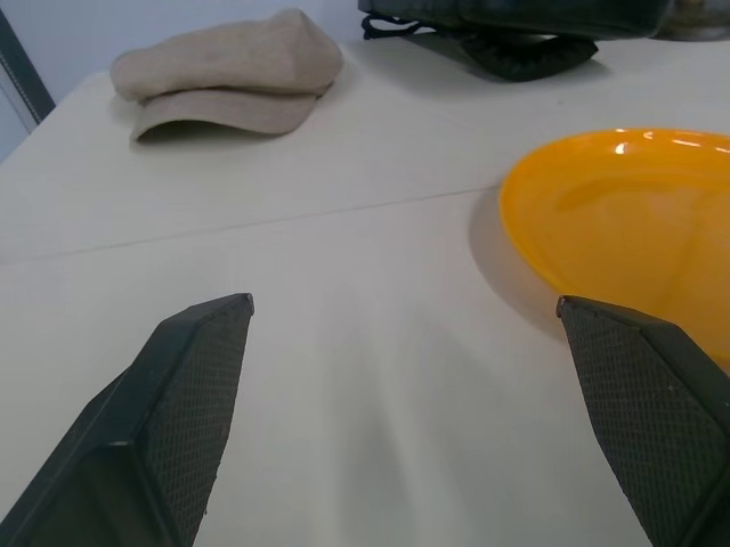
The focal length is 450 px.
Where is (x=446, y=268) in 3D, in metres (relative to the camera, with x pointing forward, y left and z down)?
(0.245, -0.044, -0.004)

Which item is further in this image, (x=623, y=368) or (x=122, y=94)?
(x=122, y=94)

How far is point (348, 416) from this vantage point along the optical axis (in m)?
0.18

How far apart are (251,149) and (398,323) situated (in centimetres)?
23.3

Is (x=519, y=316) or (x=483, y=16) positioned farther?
(x=483, y=16)

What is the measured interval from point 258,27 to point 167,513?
45.0cm

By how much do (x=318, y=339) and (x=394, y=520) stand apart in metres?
0.09

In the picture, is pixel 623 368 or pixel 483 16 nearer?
pixel 623 368

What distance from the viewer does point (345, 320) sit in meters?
0.22

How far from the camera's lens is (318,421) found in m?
0.18

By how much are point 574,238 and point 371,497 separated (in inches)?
6.98

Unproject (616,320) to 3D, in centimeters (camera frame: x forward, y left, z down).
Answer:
(8.1, -4.6, 0.8)

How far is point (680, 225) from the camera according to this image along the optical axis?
10.08 inches

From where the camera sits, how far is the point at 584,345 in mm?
92

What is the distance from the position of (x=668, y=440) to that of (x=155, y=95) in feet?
1.49

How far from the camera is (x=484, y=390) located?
18.5 centimetres

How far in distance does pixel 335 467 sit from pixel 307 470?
1.1cm

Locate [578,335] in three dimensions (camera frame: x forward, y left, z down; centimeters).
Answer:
(9.5, -4.5, 1.3)

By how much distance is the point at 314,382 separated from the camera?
19.8 cm

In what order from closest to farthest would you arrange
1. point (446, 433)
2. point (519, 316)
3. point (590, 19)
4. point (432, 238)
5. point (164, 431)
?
1. point (164, 431)
2. point (446, 433)
3. point (519, 316)
4. point (432, 238)
5. point (590, 19)

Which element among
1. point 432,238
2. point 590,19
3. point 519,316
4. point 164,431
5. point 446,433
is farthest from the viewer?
point 590,19

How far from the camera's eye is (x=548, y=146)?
0.30 meters

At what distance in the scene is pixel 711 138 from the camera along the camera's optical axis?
0.29m
